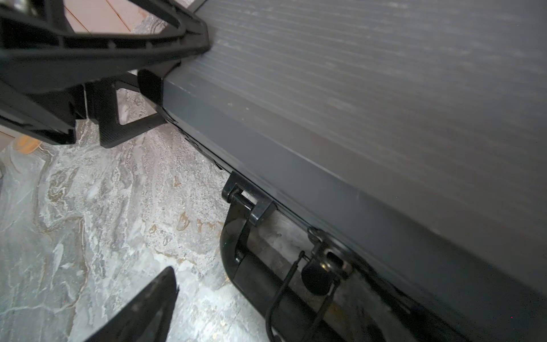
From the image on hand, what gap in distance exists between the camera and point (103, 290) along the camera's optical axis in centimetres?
17.7

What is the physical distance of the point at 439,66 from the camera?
0.231 ft

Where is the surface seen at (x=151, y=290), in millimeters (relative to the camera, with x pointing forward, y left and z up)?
(77, 45, -46)

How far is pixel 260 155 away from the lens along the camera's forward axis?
8.9 cm

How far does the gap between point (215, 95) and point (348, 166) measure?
76 mm

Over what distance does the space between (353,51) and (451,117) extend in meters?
0.045

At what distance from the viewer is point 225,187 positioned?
13.5 cm

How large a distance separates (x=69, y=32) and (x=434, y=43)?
0.138 meters

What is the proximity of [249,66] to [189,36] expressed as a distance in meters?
0.042

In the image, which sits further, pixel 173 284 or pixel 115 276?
pixel 115 276

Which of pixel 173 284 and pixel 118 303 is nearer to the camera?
pixel 173 284

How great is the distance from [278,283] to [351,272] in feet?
0.171

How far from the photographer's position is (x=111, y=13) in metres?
0.404

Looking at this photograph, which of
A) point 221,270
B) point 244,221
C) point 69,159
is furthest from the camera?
point 69,159

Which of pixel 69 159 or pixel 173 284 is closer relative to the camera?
pixel 173 284

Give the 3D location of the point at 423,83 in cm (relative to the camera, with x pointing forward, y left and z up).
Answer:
(7.1, -6.0, 3.0)

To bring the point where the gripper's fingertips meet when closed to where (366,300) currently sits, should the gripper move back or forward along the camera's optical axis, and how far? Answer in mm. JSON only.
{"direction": "back", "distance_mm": 19}

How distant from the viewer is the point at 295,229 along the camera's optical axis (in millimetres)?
154

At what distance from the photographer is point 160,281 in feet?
0.270

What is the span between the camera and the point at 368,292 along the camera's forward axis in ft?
0.248

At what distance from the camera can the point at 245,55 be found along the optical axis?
103 millimetres

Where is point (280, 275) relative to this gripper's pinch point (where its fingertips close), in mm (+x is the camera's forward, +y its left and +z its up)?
(49, -13, -25)

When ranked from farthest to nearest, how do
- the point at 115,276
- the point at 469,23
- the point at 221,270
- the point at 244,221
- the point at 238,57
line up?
the point at 115,276 → the point at 221,270 → the point at 244,221 → the point at 238,57 → the point at 469,23

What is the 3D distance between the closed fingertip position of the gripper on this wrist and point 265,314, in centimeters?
3.5

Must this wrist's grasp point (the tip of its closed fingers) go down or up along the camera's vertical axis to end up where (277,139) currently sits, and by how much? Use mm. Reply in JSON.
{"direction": "up", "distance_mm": 63}

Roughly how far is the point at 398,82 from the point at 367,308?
8.4 cm

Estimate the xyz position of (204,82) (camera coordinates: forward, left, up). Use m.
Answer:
(0.111, 0.033, 0.047)
